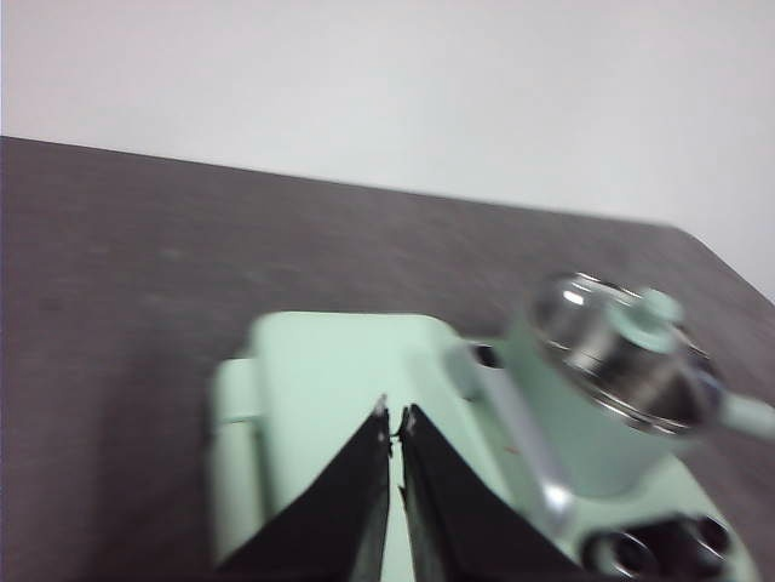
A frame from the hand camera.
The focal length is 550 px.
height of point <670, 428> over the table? 139 millimeters.
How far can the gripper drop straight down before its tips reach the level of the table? 261 millimeters.
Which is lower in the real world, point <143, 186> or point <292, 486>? Point <143, 186>.
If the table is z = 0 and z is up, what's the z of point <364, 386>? 87 millimeters.
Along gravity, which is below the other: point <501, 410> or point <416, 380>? Point <416, 380>.
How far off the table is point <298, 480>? 84 millimeters.
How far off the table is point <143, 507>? 0 millimeters.
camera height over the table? 353 millimeters.
